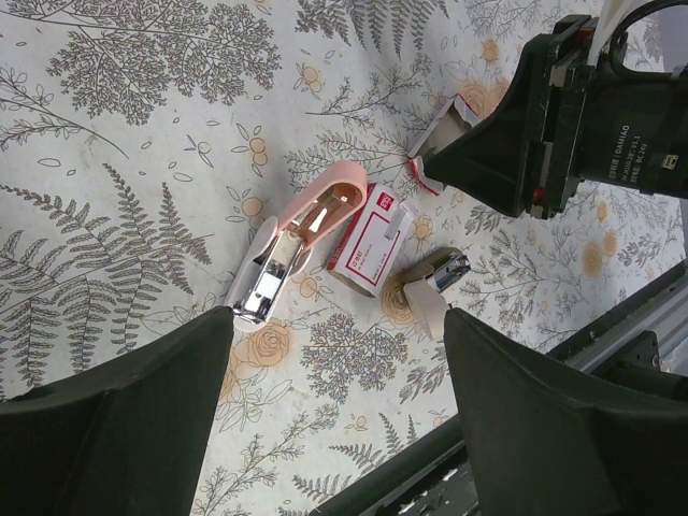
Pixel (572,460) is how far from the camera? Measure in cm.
7 cm.
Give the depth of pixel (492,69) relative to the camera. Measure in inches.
14 in.
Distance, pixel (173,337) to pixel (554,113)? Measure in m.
0.21 m.
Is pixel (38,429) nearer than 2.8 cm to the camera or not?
No.
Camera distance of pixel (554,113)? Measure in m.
0.22 m.
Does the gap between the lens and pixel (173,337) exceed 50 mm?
Yes.
